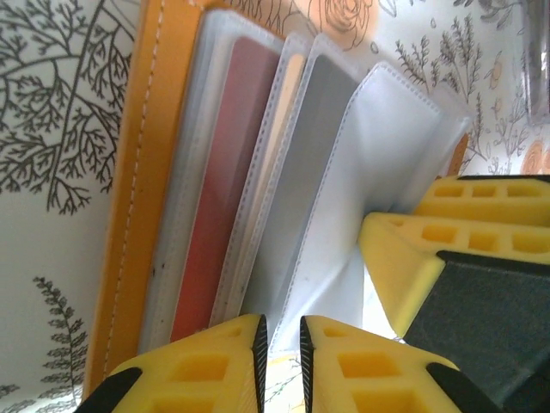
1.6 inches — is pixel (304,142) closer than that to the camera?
No

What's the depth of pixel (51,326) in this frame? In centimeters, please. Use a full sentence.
From where the picture was taken, pixel (51,326) is about 8 centimeters away.

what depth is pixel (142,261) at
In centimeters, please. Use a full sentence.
Measured from the camera, pixel (142,261) is 8 centimeters away.

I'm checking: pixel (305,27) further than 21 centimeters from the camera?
No

